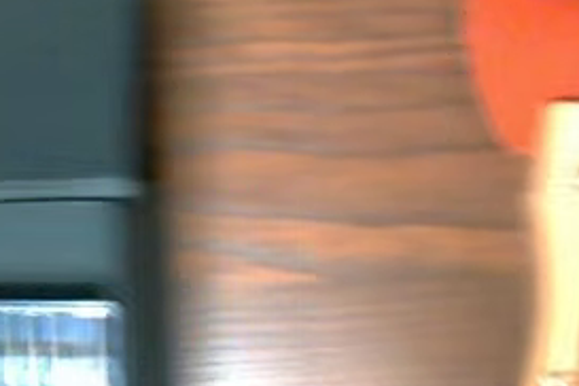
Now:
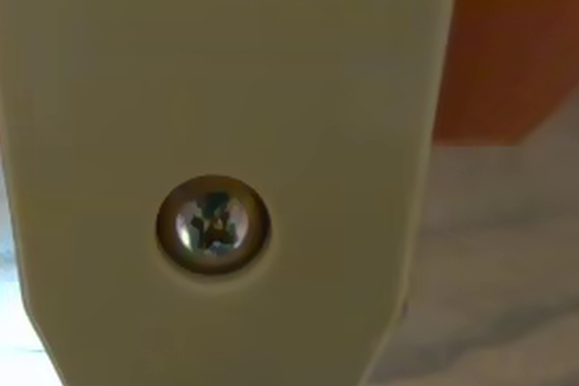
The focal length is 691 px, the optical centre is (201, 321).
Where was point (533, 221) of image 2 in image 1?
out of view
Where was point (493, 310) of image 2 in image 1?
out of view
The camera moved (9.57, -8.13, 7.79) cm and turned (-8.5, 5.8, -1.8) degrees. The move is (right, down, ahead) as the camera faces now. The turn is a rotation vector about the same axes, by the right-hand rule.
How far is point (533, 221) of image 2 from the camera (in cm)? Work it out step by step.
In image 1: out of view, so can't triangulate
Depth ~ 16.3 cm
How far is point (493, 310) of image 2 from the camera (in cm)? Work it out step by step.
In image 1: out of view, so can't triangulate
Depth ~ 17.2 cm
